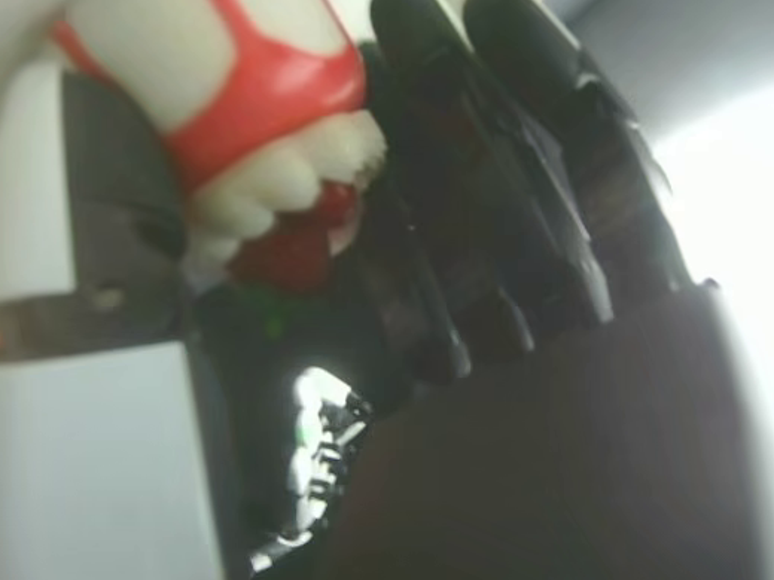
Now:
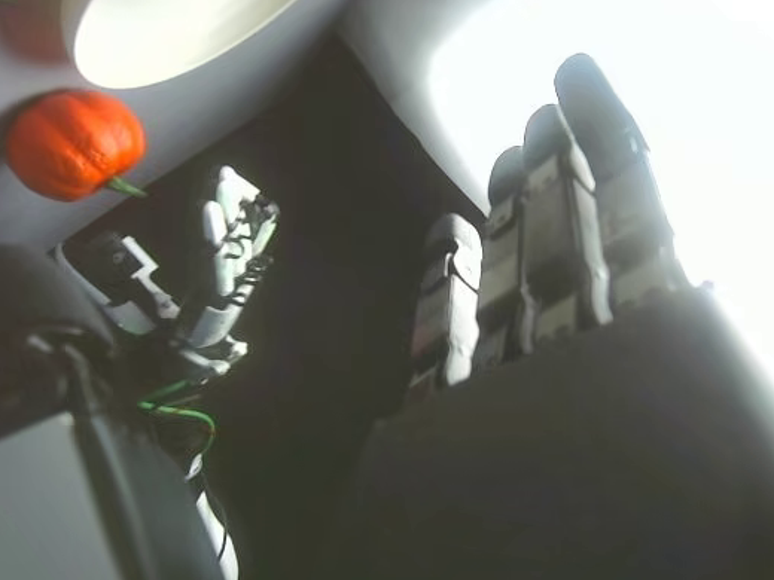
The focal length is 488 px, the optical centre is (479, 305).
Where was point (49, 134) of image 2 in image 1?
out of view
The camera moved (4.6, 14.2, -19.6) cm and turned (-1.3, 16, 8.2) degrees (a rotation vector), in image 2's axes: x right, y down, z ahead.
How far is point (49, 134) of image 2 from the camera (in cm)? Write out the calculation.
Match in image 1: out of view, so can't triangulate
Depth ≈ 29.4 cm
